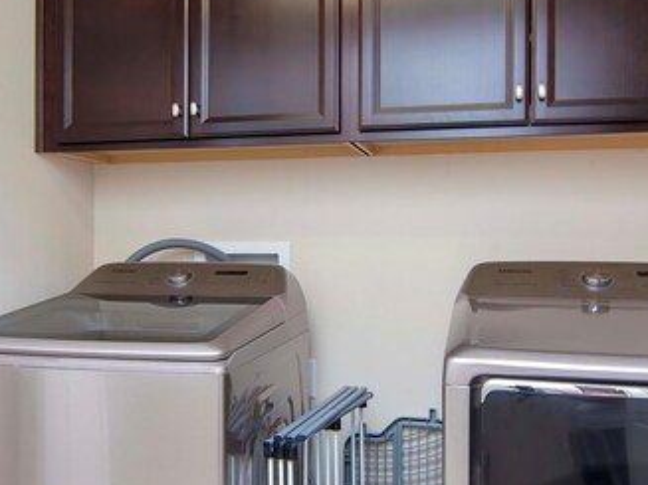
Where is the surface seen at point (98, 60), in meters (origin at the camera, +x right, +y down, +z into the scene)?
(-0.62, -0.50, 1.69)

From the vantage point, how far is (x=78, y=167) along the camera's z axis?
1.95m

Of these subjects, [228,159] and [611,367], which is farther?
[228,159]

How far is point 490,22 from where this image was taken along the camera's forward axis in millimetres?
1440

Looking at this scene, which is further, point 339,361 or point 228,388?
point 339,361

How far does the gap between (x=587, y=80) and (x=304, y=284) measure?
96 centimetres

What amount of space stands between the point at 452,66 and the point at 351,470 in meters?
1.09

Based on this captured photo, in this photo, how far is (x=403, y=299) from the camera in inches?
71.8

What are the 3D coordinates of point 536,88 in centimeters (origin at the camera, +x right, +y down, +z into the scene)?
(49, -36, 142)

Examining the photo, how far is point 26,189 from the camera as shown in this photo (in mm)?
1701

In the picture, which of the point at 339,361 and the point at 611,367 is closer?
the point at 611,367

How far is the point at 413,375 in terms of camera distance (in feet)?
5.93

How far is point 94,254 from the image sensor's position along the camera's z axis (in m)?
2.06

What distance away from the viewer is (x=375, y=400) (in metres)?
1.83

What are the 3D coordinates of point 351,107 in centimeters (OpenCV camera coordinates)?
(7, -33, 152)

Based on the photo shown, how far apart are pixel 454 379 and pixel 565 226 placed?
0.89 m

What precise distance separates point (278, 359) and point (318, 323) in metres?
0.44

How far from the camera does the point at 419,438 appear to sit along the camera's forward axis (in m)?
1.77

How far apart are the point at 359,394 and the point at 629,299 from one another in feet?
2.13

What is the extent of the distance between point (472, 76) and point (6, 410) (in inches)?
48.4

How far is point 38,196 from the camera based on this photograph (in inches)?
68.9

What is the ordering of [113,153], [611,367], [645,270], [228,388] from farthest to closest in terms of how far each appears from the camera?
[113,153]
[645,270]
[228,388]
[611,367]

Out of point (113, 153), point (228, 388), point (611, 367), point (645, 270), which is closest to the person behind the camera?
point (611, 367)
